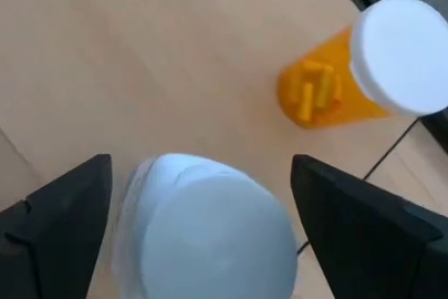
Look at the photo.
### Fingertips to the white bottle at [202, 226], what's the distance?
0.027 m

